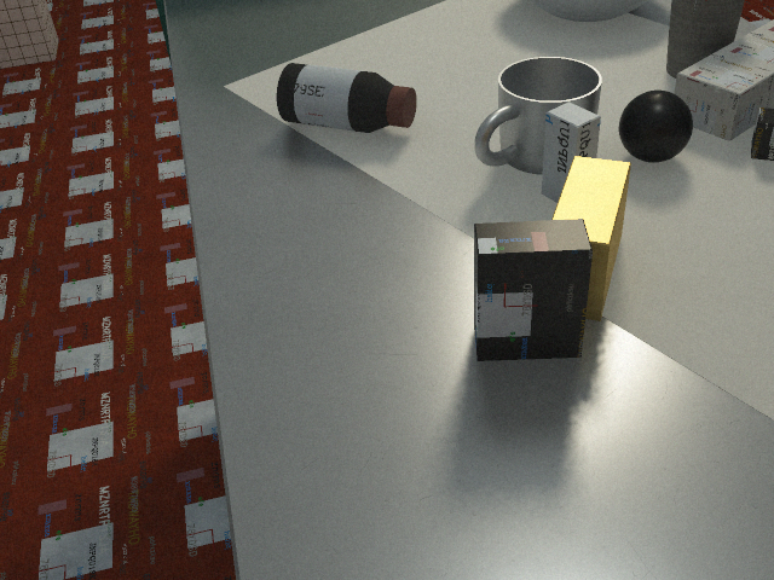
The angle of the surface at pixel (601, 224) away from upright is 90 deg.
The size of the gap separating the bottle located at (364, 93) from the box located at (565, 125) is 122 mm.
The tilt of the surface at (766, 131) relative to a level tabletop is 89 deg.
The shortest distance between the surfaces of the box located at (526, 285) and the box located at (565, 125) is 113 mm.
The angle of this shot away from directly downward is 51 deg.
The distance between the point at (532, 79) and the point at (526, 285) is 252 mm.
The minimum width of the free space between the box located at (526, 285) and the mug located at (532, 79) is 142 mm.
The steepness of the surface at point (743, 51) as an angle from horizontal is 0 deg.
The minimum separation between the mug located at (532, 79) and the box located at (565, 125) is 9 mm.
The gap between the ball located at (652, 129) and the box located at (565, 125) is 46 mm.
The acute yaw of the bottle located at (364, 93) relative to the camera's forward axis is 65 deg.
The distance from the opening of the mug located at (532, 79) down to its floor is 51 mm.
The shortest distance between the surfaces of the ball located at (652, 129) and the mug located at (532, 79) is 16 mm.
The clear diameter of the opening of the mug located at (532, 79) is 67 mm.
